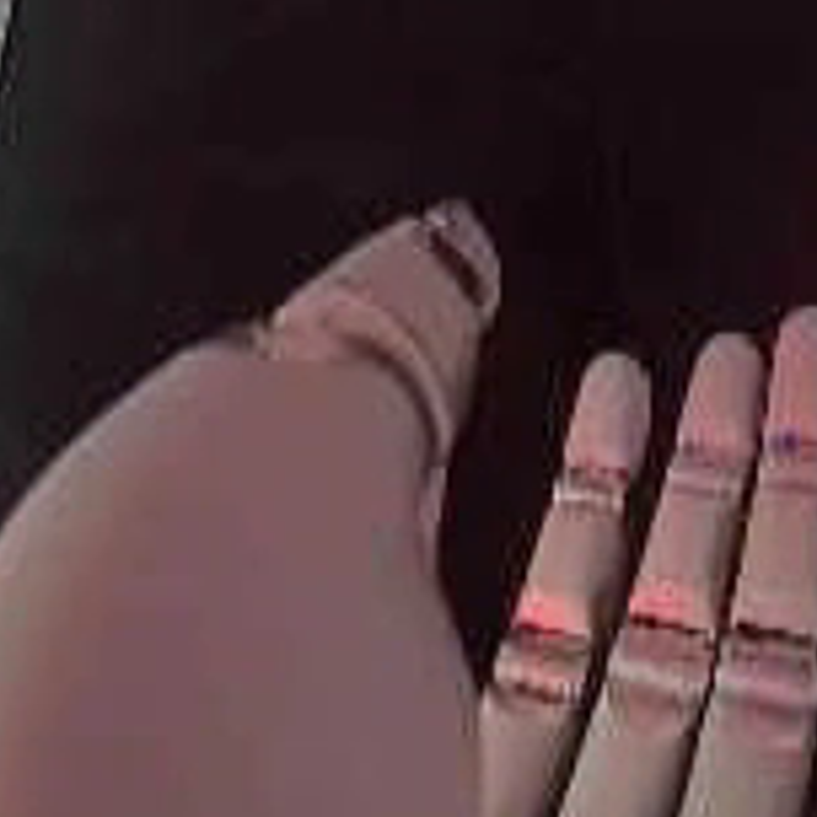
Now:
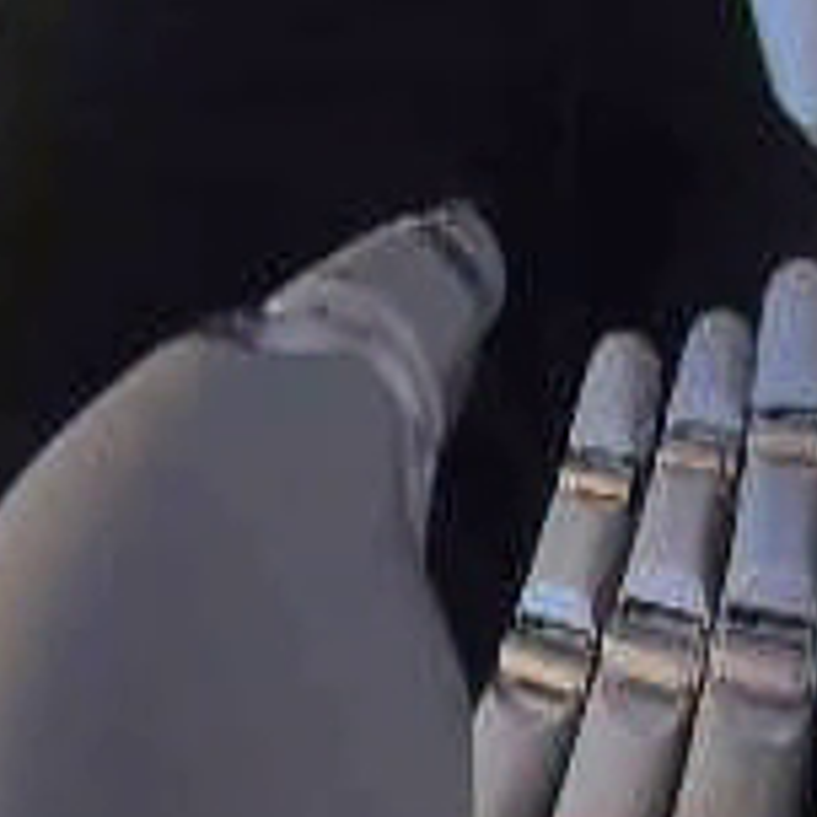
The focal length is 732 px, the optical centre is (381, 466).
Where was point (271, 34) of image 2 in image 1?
[287, 54]
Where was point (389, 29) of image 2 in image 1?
[406, 24]
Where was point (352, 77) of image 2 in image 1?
[375, 82]
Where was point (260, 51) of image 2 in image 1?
[279, 73]
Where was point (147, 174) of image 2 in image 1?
[182, 220]
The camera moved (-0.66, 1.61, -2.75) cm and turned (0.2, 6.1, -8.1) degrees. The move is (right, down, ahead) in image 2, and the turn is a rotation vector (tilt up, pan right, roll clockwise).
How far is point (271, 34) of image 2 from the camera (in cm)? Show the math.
Same point in image 1: (287, 54)
Lens distortion: too large to triangulate
Depth by eye ~ 86.0 cm
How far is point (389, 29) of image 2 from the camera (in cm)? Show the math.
Same point in image 1: (406, 24)
Lens distortion: too large to triangulate
Depth by eye ~ 77.7 cm
